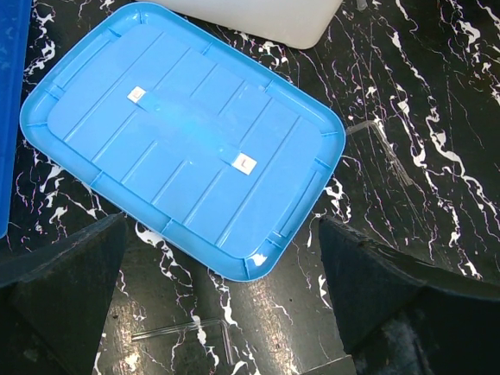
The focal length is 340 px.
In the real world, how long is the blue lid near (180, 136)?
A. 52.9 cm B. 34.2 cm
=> B
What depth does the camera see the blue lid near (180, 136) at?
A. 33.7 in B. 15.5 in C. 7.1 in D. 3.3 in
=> B
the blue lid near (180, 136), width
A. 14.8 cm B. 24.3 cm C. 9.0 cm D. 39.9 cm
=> B
